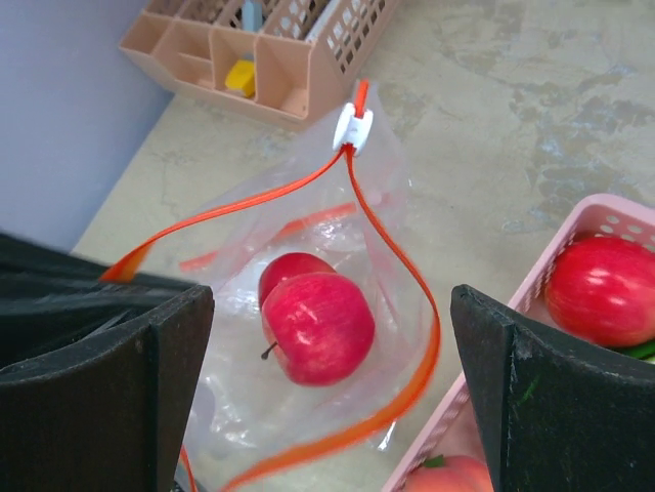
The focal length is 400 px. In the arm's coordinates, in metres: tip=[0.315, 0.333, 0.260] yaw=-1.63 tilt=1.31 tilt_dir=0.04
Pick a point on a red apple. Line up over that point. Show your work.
Red apple: pixel (317, 318)
Spot straight below the gripper: (433, 367)
Offset right in the image: about -0.049 m
Offset up in the image: about 0.016 m
Image right, in the arm's axes = (cos(yaw), sin(yaw)) = (cos(-1.63), sin(-1.63)) = (-0.059, -0.998)
Image up, in the arm's axes = (-sin(yaw), cos(yaw)) = (0.998, -0.059)
Move = offset right * image right + offset up * image up = -0.049 * (-0.059, -0.998) + 0.016 * (0.998, -0.059) = (0.019, 0.048) m
New position = tip + move = (0.315, 0.333) + (0.019, 0.048) = (0.334, 0.381) m
Distance to move = sqrt(0.019^2 + 0.048^2) = 0.052 m
Lined up to begin with (within 0.02 m)? 0.052 >= 0.02, so no
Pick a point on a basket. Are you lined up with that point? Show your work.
Basket: pixel (601, 212)
Spot straight below the gripper: (433, 367)
Offset right in the image: about 0.138 m
Offset up in the image: about 0.089 m
Image right, in the arm's axes = (cos(yaw), sin(yaw)) = (cos(-1.63), sin(-1.63)) = (-0.059, -0.998)
Image up, in the arm's axes = (-sin(yaw), cos(yaw)) = (0.998, -0.059)
Move = offset right * image right + offset up * image up = 0.138 * (-0.059, -0.998) + 0.089 * (0.998, -0.059) = (0.081, -0.143) m
New position = tip + move = (0.315, 0.333) + (0.081, -0.143) = (0.396, 0.190) m
Distance to move = sqrt(0.081^2 + (-0.143)^2) = 0.164 m
Lined up (within 0.02 m)? 0.164 >= 0.02, so no
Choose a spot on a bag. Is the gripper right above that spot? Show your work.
Bag: pixel (331, 205)
Spot straight below the gripper: (433, 367)
Offset right in the image: about -0.095 m
Offset up in the image: about 0.180 m
Image right, in the arm's axes = (cos(yaw), sin(yaw)) = (cos(-1.63), sin(-1.63)) = (-0.059, -0.998)
Image up, in the arm's axes = (-sin(yaw), cos(yaw)) = (0.998, -0.059)
Move = offset right * image right + offset up * image up = -0.095 * (-0.059, -0.998) + 0.180 * (0.998, -0.059) = (0.185, 0.084) m
New position = tip + move = (0.315, 0.333) + (0.185, 0.084) = (0.500, 0.417) m
Distance to move = sqrt(0.185^2 + 0.084^2) = 0.203 m
Lined up (within 0.02 m)? 0.203 >= 0.02, so no
